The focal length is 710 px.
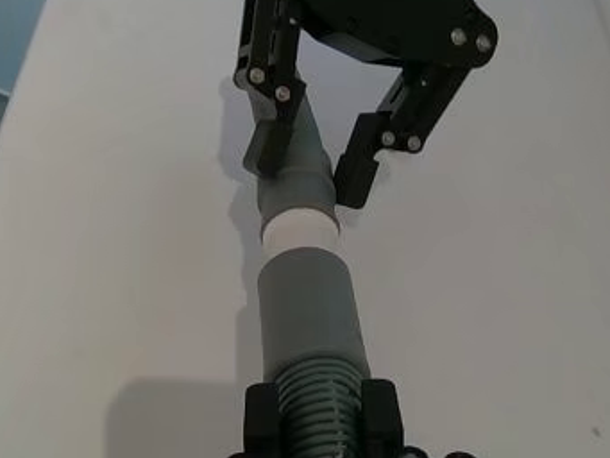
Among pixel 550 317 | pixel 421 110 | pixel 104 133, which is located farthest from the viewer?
pixel 550 317

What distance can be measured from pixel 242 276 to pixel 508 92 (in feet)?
0.895

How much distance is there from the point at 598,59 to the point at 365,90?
271 mm

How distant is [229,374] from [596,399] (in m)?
0.209

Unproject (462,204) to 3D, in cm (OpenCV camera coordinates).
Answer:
(8.8, -1.3, 39.8)

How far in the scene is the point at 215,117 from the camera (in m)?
0.337

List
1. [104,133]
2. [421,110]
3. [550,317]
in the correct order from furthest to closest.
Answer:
[550,317] > [104,133] > [421,110]

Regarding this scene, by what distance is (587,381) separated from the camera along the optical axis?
1.224 ft

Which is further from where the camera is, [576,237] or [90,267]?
[576,237]

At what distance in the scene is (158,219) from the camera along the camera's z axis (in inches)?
11.57

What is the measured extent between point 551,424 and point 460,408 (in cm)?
5.5

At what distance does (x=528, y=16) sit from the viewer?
573 mm

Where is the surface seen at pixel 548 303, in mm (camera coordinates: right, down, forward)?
(134, 41, 389)

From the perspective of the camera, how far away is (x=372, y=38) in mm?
221

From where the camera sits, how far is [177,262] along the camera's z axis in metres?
0.288

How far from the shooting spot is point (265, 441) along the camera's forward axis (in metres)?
0.151

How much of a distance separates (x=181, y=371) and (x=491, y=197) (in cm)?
22.6

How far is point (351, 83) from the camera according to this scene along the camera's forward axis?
41.4cm

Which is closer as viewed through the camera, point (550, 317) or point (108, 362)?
point (108, 362)

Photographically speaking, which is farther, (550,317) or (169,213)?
(550,317)

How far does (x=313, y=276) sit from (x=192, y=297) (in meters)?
0.107

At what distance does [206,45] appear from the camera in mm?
360

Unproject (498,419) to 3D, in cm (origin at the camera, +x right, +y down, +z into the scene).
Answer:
(9.3, 9.1, 33.4)
